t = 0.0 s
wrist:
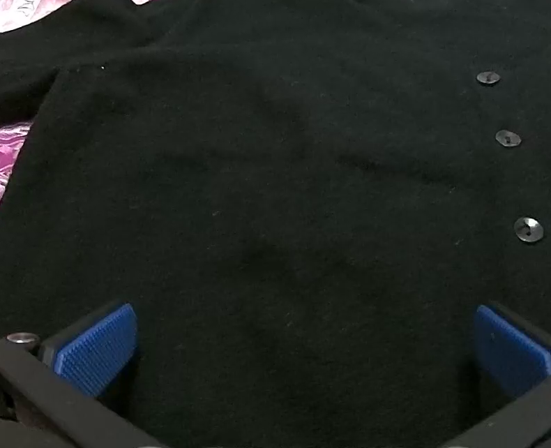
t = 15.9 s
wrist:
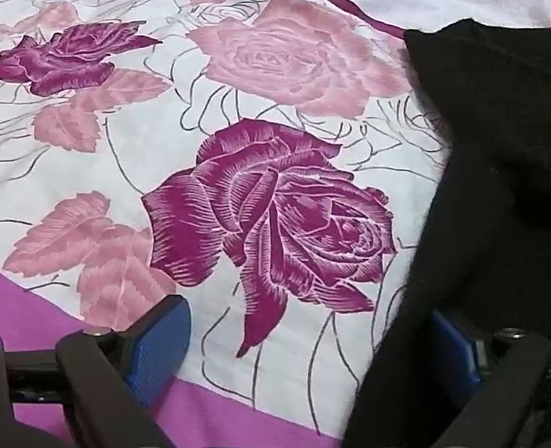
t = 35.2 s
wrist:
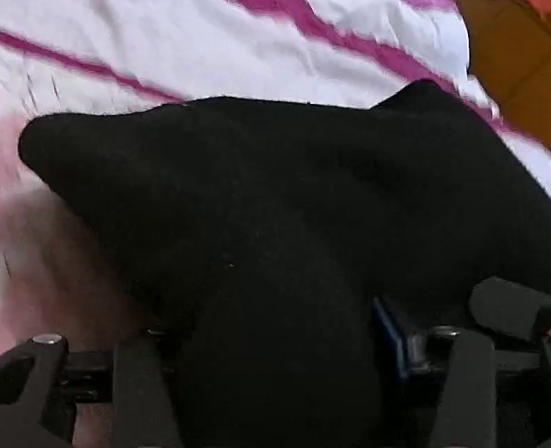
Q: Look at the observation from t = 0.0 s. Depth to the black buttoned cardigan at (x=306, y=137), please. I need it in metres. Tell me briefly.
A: Approximately 0.224 m.
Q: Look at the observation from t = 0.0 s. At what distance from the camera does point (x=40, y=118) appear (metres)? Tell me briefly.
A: Estimated at 0.220 m.
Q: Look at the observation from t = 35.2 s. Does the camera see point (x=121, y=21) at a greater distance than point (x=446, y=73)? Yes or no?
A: no
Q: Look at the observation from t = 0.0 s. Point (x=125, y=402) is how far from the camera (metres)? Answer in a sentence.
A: Its depth is about 0.152 m.
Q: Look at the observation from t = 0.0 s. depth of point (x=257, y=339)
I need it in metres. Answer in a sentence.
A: It's roughly 0.164 m from the lens.
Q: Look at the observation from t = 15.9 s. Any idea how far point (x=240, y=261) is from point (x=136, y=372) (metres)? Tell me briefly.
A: About 0.072 m apart.
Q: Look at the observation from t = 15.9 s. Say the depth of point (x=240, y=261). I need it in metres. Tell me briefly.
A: Roughly 0.172 m from the viewpoint.
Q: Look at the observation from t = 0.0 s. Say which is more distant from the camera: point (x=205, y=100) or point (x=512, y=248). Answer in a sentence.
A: Point (x=205, y=100) is the farther one.
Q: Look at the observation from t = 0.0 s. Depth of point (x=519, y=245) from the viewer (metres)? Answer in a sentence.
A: I'd estimate 0.180 m.
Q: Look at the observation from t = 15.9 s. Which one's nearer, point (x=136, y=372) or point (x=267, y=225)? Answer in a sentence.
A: The nearer one is point (x=136, y=372).
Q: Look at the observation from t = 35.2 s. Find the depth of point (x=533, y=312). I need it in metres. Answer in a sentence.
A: The camera is 0.160 m from point (x=533, y=312).
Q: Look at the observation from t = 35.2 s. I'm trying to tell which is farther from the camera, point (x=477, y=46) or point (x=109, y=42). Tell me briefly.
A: Point (x=477, y=46), I'd say.
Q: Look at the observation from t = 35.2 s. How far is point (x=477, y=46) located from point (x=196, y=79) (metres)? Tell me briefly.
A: approx 2.140 m
